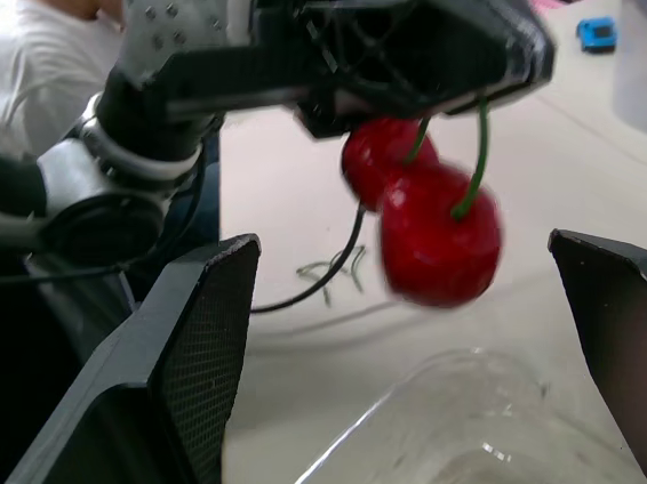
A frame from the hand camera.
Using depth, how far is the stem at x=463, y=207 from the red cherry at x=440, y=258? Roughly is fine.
~11 mm
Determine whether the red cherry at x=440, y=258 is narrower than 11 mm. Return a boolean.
false
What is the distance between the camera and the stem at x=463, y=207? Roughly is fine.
~86 mm
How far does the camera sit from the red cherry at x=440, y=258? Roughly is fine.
~82 mm
